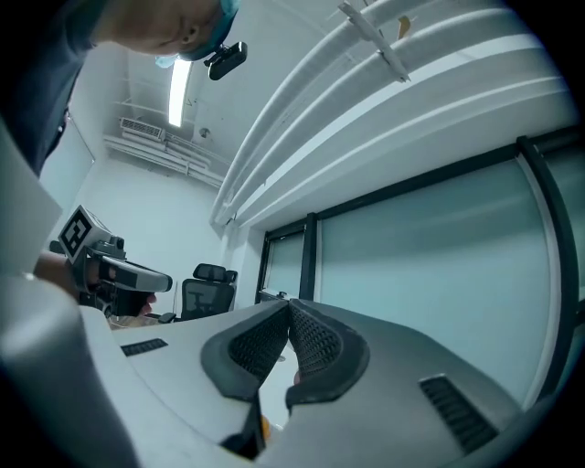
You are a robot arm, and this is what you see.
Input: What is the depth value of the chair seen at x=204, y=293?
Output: 117.1 centimeters
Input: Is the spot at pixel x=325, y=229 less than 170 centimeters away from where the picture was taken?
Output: Yep
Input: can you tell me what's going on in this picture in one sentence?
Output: it's a fisheye view from a gripper with dark textured jaws, in a white room where a person leans in from above and another gripper-like device is on the left.
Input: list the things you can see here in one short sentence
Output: there's a gripper with dark jaws, a handheld device with a black and white marker, a person, an office chair, frosted glass panels, white pipes and a ceiling light.
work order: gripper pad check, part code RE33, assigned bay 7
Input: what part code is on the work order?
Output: the part code is RE33.
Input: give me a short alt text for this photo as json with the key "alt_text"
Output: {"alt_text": "wide-angle gripper view of a white room with a person, a black office chair and frosted glass panels"}
